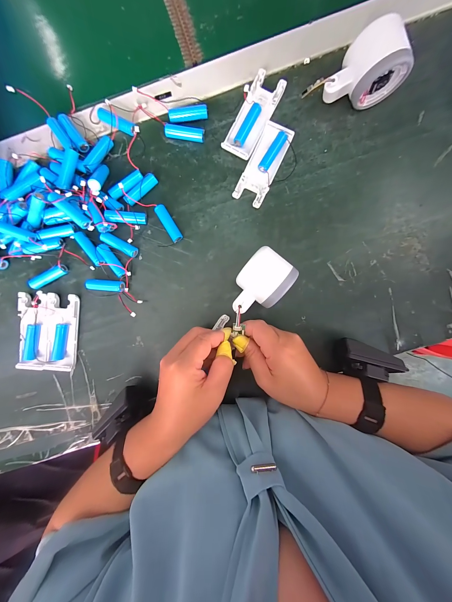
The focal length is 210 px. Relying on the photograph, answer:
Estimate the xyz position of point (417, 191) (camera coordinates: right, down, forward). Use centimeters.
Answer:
(25.2, -14.5, 27.7)

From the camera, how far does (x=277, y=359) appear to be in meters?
0.222

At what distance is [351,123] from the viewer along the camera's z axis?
279 millimetres

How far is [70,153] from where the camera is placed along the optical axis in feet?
0.870

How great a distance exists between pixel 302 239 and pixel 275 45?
0.829 feet

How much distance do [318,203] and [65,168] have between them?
13.03 inches

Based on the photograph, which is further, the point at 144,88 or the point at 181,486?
the point at 144,88

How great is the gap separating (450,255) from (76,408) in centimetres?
54.7

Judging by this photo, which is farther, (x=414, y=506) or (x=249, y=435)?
(x=249, y=435)

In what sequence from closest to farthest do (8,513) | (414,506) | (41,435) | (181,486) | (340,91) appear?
(414,506)
(181,486)
(340,91)
(41,435)
(8,513)

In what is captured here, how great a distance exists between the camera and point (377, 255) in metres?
0.282

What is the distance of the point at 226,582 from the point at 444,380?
1271 millimetres

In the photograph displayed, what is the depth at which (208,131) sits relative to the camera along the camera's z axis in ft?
0.925

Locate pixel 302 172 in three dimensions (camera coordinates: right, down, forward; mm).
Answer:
(103, -173, 283)

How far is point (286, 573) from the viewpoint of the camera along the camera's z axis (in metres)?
0.149

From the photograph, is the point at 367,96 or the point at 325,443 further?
the point at 367,96

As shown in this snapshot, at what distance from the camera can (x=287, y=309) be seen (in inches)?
11.37

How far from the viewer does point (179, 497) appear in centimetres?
19.4

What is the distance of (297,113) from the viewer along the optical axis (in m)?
0.279

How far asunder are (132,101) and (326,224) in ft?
1.003

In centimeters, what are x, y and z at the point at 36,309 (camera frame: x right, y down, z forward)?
(-25.9, 1.2, 28.7)

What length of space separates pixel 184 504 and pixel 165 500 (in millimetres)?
19

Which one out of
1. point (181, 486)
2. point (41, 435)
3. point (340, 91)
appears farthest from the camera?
point (41, 435)
